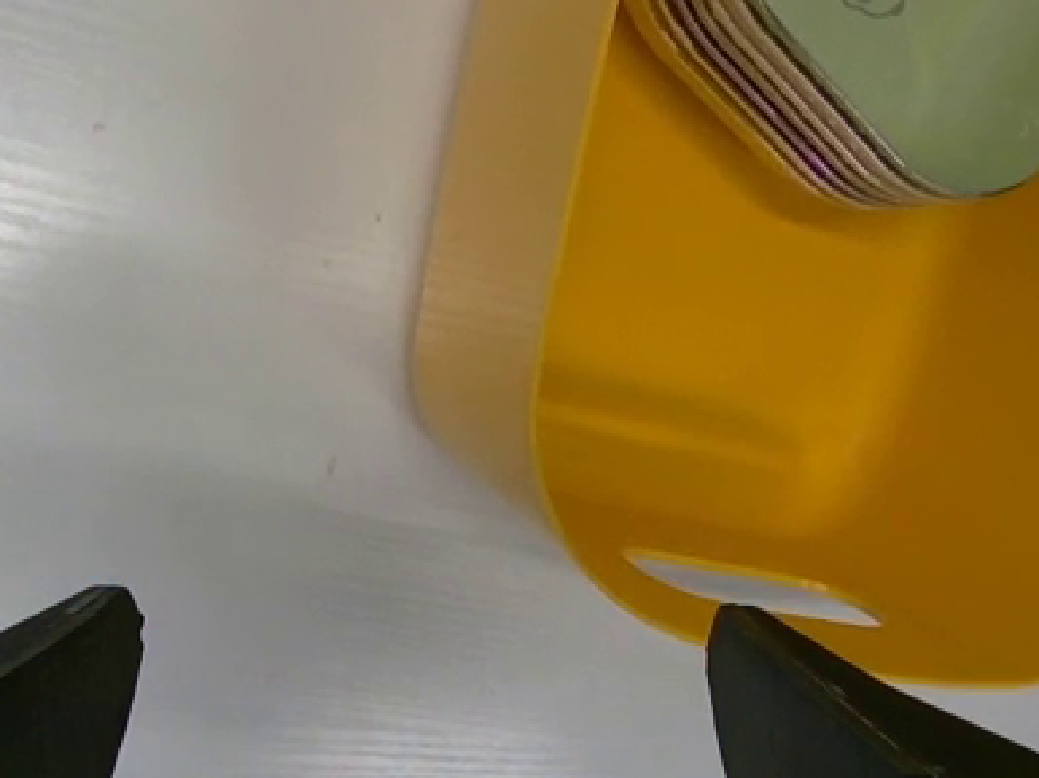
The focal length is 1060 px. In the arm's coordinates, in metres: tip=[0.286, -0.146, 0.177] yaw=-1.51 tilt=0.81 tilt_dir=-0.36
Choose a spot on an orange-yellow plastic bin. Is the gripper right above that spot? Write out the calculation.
Orange-yellow plastic bin: at (954, 421)
Going straight down, the gripper lands at: (213, 471)
Offset right in the picture ≈ 0.237 m
Offset up in the picture ≈ 0.013 m
Picture right, in the arm's axes = (cos(yaw), sin(yaw)) = (cos(-1.51), sin(-1.51)) = (0.061, -0.998)
Picture up, in the arm's axes = (-sin(yaw), cos(yaw)) = (0.998, 0.061)
Move = offset right · picture right + offset up · picture up = 0.237 · (0.061, -0.998) + 0.013 · (0.998, 0.061) = (0.027, -0.236) m
Target = tip + move = (0.286, -0.146) + (0.027, -0.236) = (0.313, -0.382) m
Length of the move = √(0.027² + (-0.236)²) = 0.238 m
Lined up (within 0.02 m)? 0.238 ≥ 0.02, so no
